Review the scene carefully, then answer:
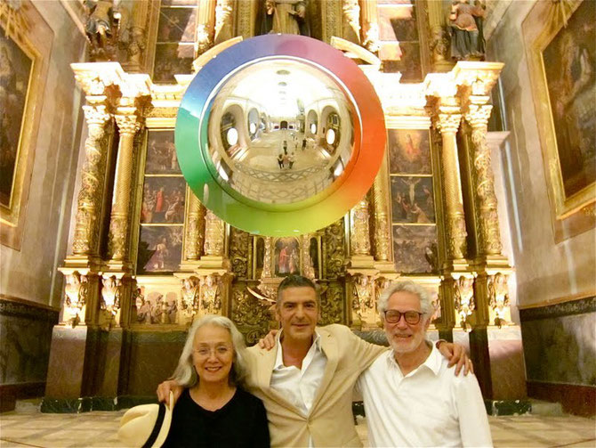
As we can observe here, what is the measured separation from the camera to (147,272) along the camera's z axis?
8484 mm

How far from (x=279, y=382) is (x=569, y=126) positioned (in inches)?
283

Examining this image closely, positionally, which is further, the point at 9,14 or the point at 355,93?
the point at 9,14

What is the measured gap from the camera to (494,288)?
7.66 meters

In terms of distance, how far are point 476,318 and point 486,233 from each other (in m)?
1.41

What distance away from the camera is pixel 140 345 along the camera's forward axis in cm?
807

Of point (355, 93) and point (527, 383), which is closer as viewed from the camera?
point (355, 93)

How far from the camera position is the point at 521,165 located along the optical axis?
927 centimetres

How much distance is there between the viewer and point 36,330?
830 cm

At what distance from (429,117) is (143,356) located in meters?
6.67

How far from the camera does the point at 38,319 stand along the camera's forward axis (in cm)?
839

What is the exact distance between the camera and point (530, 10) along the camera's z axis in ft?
29.7

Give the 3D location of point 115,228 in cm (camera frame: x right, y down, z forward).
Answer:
(-315, 8, 834)

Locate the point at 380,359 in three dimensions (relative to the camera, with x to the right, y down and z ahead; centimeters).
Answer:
(42, 69, 246)

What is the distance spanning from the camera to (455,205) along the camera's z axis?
27.7ft

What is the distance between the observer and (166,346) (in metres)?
8.01

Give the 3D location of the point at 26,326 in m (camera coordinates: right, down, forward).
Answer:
(-4.49, 1.69, 8.00)

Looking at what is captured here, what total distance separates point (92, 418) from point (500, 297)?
6.24 m

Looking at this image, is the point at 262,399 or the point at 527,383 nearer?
the point at 262,399

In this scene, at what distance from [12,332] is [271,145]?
24.2 feet

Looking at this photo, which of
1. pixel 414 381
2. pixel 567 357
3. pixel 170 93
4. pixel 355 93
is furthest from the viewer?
pixel 170 93

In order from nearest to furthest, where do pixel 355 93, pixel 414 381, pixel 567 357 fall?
1. pixel 355 93
2. pixel 414 381
3. pixel 567 357

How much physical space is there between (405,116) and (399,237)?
7.62 feet
